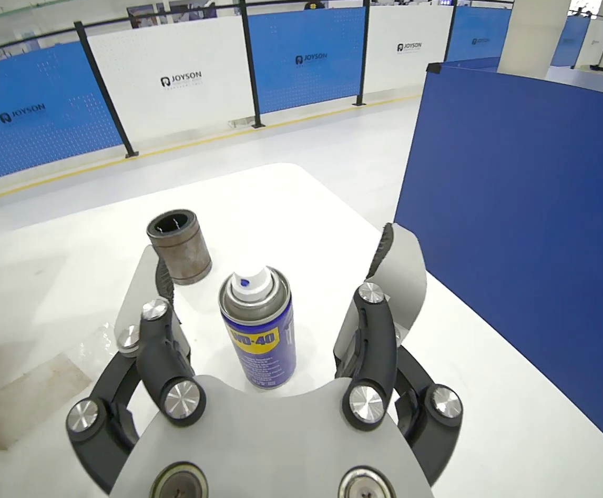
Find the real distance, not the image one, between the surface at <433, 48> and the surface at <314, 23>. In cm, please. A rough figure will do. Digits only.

171

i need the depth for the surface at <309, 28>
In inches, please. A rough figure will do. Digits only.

92

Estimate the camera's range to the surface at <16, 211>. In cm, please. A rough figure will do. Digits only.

166

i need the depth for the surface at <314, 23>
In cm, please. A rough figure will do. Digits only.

233

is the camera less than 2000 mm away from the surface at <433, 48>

No

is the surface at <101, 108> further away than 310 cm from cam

No

